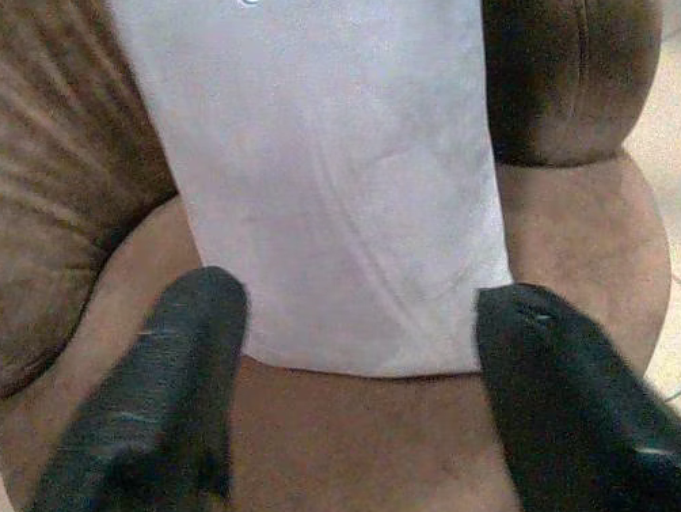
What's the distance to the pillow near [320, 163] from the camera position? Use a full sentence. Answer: From the look of it, the pillow near [320, 163] is 31.9 cm from the camera.
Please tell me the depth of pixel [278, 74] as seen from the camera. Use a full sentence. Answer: Pixel [278, 74] sits 30.4 cm from the camera.
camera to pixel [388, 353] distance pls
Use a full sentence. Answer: Measured from the camera, pixel [388, 353] is 40.9 cm away.
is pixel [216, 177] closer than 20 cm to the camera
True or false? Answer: false
